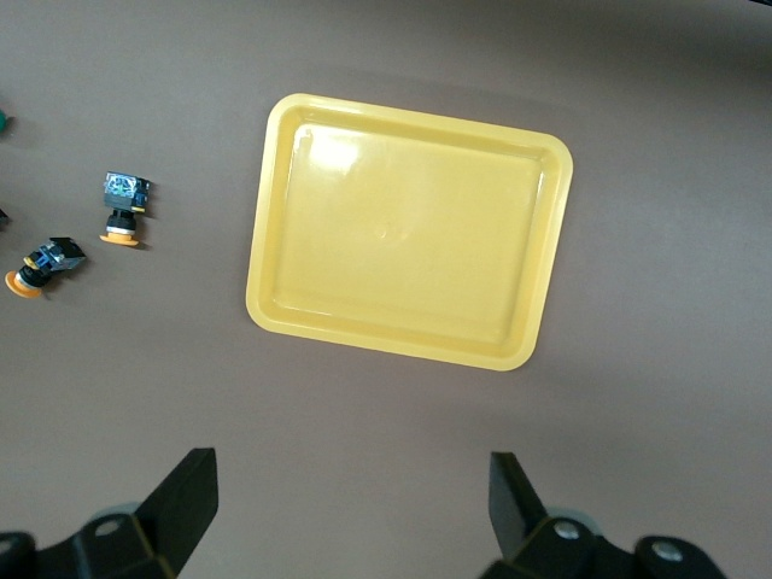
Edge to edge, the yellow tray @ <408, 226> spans 33.4 centimeters.
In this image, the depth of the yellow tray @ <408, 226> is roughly 54.1 centimeters.
